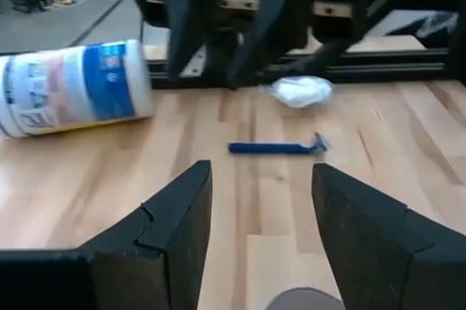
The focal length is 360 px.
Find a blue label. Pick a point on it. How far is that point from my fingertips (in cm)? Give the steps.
Where the fingertips would meet: at (263, 176), depth ≈ 11.0 cm
Blue label: at (102, 61), depth ≈ 43.9 cm
Ahead = object depth − fingertip depth = 43.9 − 11.0 = 32.9 cm
Right of the fingertips ≈ -16.7 cm
Down from the fingertips ≈ -8.3 cm
Straight-line distance = √(ahead² + right² + down²) = √(32.9² + (-16.7)² + (-8.3)²) = 37.8 cm
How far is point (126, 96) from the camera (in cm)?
44.7
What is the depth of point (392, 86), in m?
0.533
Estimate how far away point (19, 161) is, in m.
0.441
